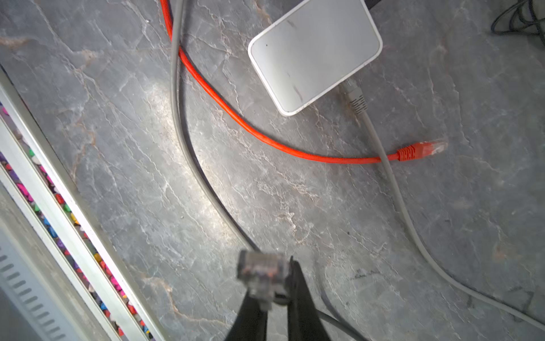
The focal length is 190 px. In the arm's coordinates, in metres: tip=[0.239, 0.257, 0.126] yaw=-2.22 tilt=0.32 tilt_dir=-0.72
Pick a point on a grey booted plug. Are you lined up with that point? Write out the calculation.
Grey booted plug: pixel (355, 99)
Where the gripper would land: (271, 197)
Offset right in the image ~ 0.080 m
Offset up in the image ~ 0.092 m
Image right, in the arm's axes = (cos(yaw), sin(yaw)) = (cos(-2.22), sin(-2.22)) = (-0.605, -0.797)
Image up, in the arm's axes = (-sin(yaw), cos(yaw)) = (0.797, -0.605)
Move = offset right * image right + offset up * image up = 0.080 * (-0.605, -0.797) + 0.092 * (0.797, -0.605) = (0.025, -0.119) m
Goal = tip + move = (0.239, 0.257) + (0.025, -0.119) = (0.264, 0.138) m
Length of the move = sqrt(0.025**2 + (-0.119)**2) = 0.122 m
Lined up (within 0.02 m)? 0.122 >= 0.02, so no
